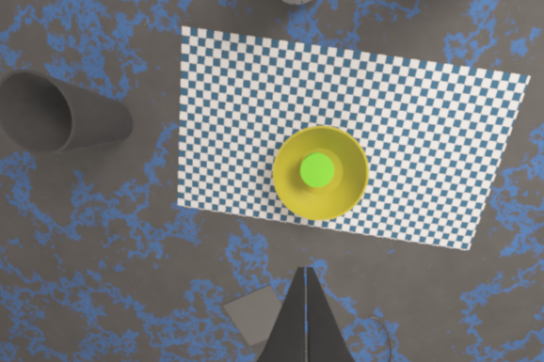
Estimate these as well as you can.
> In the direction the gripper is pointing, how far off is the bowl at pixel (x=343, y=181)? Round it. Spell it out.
Twenty-three centimetres
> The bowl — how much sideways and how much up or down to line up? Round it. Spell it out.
Six centimetres right, then zero centimetres up
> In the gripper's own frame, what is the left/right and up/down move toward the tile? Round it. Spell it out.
Nine centimetres left, then twenty-four centimetres down
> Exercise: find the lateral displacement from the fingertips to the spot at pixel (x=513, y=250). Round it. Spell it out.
Thirty-three centimetres right
